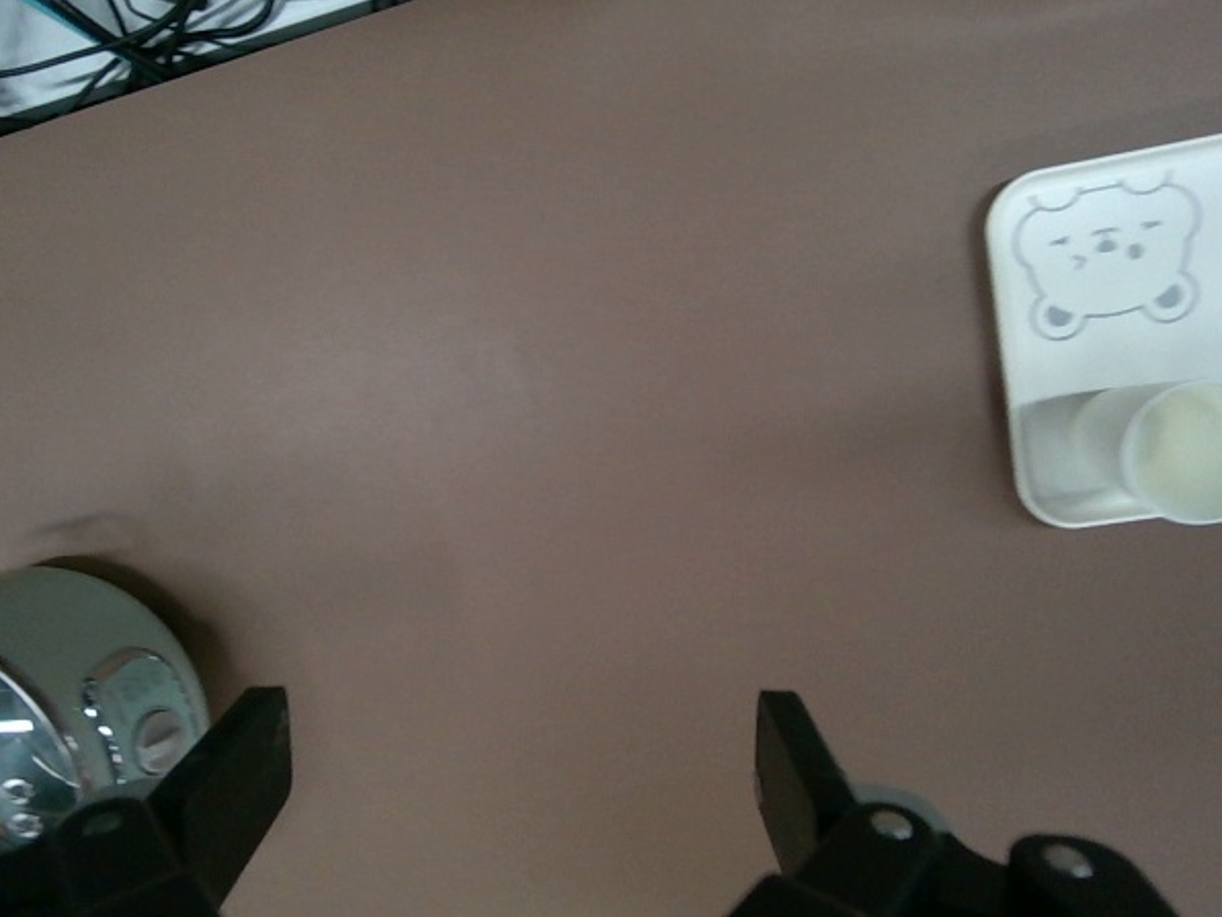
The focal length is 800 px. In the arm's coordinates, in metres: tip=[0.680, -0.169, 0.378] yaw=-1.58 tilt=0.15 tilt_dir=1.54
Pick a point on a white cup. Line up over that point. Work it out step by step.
White cup: pixel (1151, 435)
Where the gripper would land: (643, 475)
Gap right in the picture: about 0.272 m
Gap up in the picture: about 0.033 m
Picture right, in the arm's axes = (cos(yaw), sin(yaw)) = (cos(-1.58), sin(-1.58)) = (-0.009, -1.000)
Picture up, in the arm's axes = (-sin(yaw), cos(yaw)) = (1.000, -0.009)
Move = gap right * picture right + gap up * picture up = 0.272 * (-0.009, -1.000) + 0.033 * (1.000, -0.009) = (0.031, -0.272) m
Target = tip + move = (0.680, -0.169) + (0.031, -0.272) = (0.711, -0.441) m
Length of the move = sqrt(0.031^2 + (-0.272)^2) = 0.274 m
Lined up already (within 0.02 m)? 0.274 >= 0.02, so no
